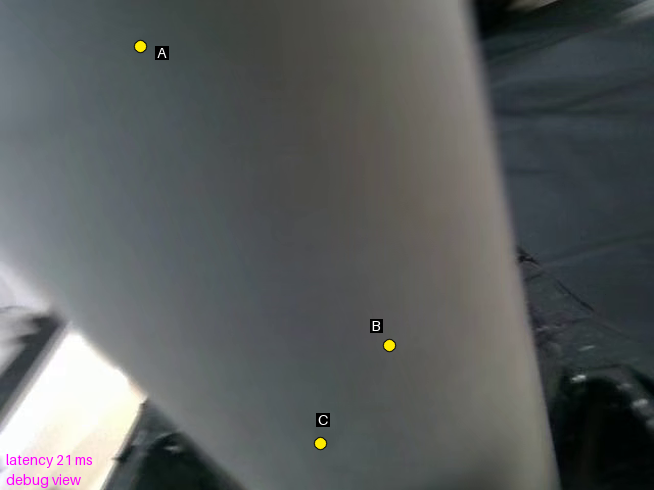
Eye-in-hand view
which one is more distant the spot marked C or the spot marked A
the spot marked C

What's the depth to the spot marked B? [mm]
approximately 56 millimetres

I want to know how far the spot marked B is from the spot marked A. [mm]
approximately 46 millimetres

